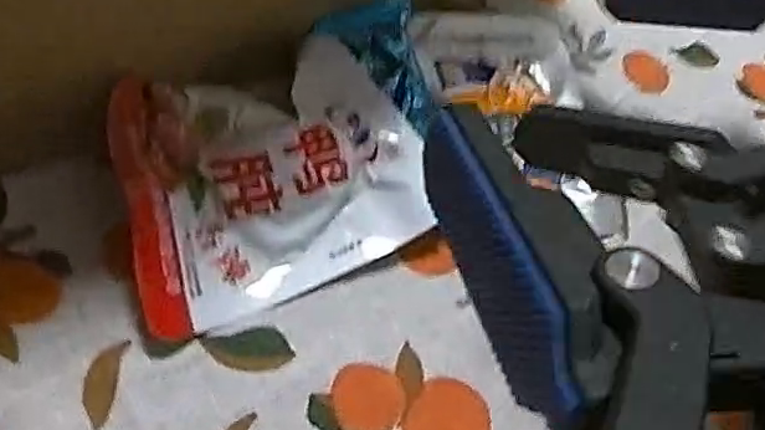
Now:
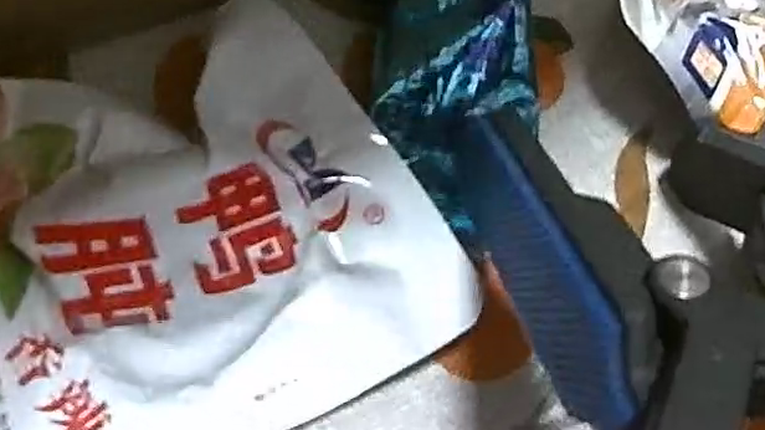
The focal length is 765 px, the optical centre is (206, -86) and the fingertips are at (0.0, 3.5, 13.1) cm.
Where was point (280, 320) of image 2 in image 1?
[342, 213]
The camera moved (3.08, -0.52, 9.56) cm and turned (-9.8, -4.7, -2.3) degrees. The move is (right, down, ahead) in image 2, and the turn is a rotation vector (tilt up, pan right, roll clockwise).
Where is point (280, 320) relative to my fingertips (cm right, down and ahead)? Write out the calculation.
Same point in image 1: (342, 213)
Lens distortion: large, but it mostly cancels out here
Without the rotation = (342, 213) rotated by (9.8, 4.7, 2.3) degrees = (390, 80)
Disparity in y = 80 - 320 = -240 px
Pixels from centre = 80 - (-86) = 166 px
Depth = (focal length * move down - pixels from centre * move ahead) / disparity = (765 * (-0.52) - 166 * 9.56) / (-240) = (-397.8 - 1586.96) / (-240) = -1984.76 / (-240) = 8.3 cm
Right of the camera ≈ 0.9 cm
Down from the camera ≈ 4.9 cm
Offset = (right, down, depth) - fingertips = (0.9, 4.9, 8.3) - (0.0, 3.5, 13.1) = (0.9, 1.4, -4.8) cm
Between the fingers? maybe
